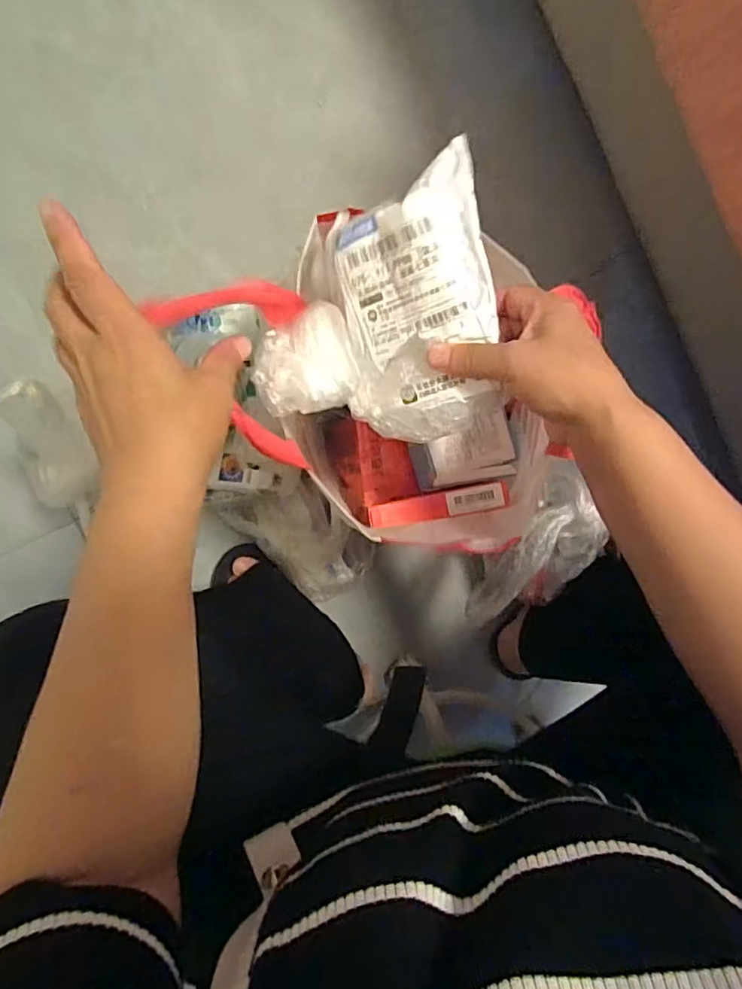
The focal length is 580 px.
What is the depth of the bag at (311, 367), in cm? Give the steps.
Edge pixels: (311, 304), (341, 408)
Physical size: about 6.7 cm
Apparent size = sqrt((341 - 311)^2 + (408 - 304)^2) = 108 px
Depth = focal length * physical size / apparent size = 580 * 6.7 / 108 = 36.0 cm
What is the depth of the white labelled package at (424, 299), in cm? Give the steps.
Edge pixels: (422, 173), (450, 435)
Physical size: about 17.3 cm
Apparent size = sqrt((450 - 422)^2 + (435 - 173)^2) = 263 px
Depth = focal length * physical size / apparent size = 580 * 17.3 / 263 = 38.2 cm
